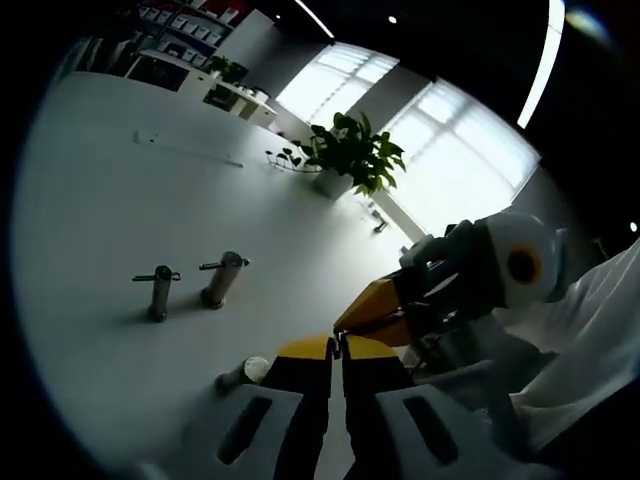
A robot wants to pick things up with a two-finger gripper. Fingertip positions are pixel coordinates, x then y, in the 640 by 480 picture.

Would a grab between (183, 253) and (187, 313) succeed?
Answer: No

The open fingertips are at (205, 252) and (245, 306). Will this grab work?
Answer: Yes

